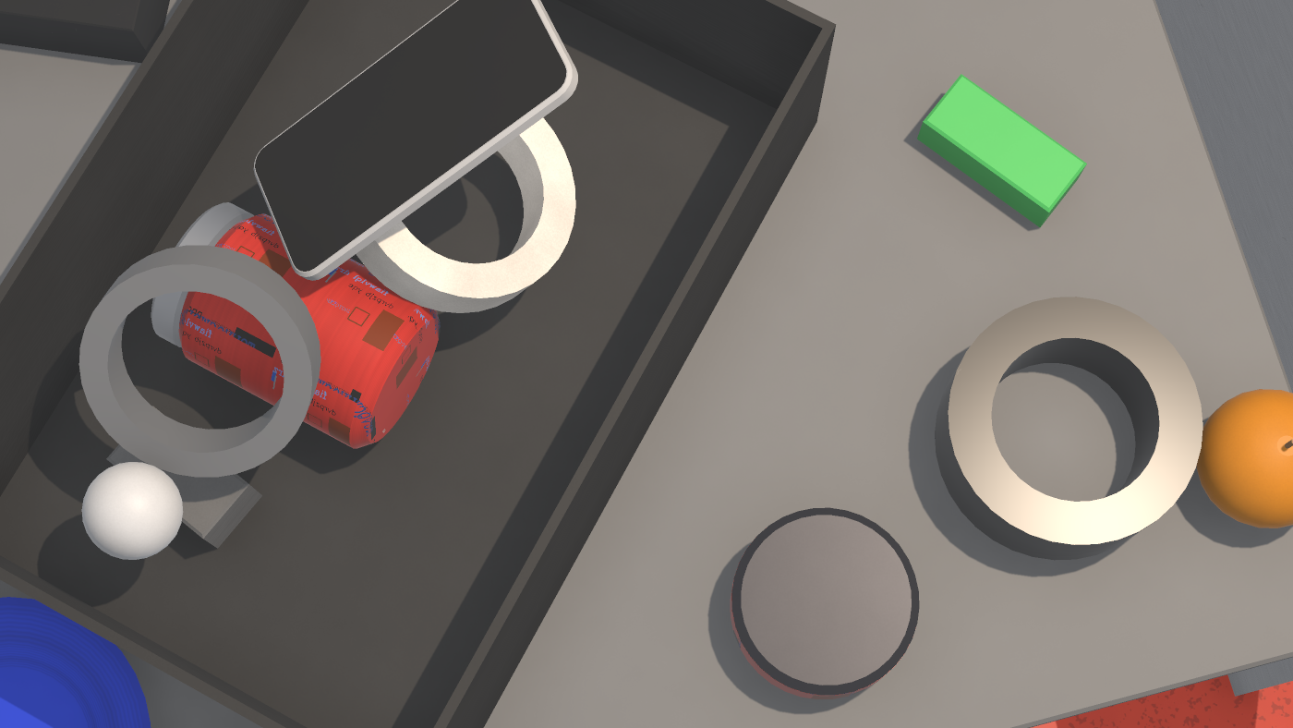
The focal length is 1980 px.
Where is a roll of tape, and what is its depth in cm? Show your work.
Pixel: (169, 435)
Opposite edges: (96, 308), (306, 413)
Size in the image = sqrt((306 - 96)**2 + (413 - 308)**2) = 235 px
Actual size ~ 9.9 cm
Distance = focal length * actual size / size in the image = 1980 * 9.9 / 235 = 83.4 cm
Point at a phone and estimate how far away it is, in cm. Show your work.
Pixel: (411, 127)
Opposite edges: (274, 223), (550, 21)
Size in the image = sqrt((550 - 274)**2 + (223 - 21)**2) = 342 px
Actual size ~ 15.3 cm
Distance = focal length * actual size / size in the image = 1980 * 15.3 / 342 = 88.6 cm
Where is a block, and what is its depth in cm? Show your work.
Pixel: (1000, 151)
Opposite edges: (937, 104), (1064, 196)
Size in the image = sqrt((1064 - 937)**2 + (196 - 104)**2) = 157 px
Actual size ~ 7.5 cm
Distance = focal length * actual size / size in the image = 1980 * 7.5 / 157 = 94.6 cm
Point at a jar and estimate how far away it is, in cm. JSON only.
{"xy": [347, 319], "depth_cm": 88.1}
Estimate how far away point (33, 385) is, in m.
0.92
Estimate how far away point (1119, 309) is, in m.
0.91
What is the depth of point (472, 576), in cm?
92.9
